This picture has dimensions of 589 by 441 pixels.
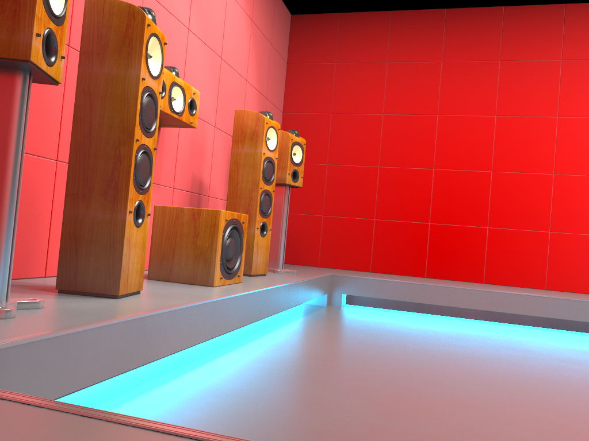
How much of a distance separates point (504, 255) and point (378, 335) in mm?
2118

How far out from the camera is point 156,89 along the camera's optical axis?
6.24 feet

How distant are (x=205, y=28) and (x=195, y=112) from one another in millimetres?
856

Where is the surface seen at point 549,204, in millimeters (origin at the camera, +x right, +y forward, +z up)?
(2195, 4390, 136)

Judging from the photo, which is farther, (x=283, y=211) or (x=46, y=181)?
(x=283, y=211)

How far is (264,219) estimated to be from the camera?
3.22 meters

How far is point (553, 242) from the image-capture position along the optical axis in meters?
4.37

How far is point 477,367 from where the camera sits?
7.51ft

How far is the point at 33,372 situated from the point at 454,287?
3240 millimetres

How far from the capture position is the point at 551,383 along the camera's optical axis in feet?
6.88

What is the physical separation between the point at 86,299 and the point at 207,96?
2.15 meters

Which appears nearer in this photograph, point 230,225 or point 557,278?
point 230,225

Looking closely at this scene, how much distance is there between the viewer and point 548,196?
14.4ft

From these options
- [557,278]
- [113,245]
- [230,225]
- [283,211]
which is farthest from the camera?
[557,278]

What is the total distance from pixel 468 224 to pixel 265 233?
2.19m

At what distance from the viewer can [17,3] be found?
4.18 ft

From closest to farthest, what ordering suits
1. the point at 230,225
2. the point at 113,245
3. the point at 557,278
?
the point at 113,245
the point at 230,225
the point at 557,278

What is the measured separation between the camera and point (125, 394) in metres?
1.52

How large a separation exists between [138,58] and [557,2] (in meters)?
4.16

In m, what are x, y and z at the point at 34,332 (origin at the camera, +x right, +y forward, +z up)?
(-0.58, 1.13, -0.25)

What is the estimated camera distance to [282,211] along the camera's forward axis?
147 inches

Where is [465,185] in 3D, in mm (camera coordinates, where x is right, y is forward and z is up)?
(1534, 4588, 313)
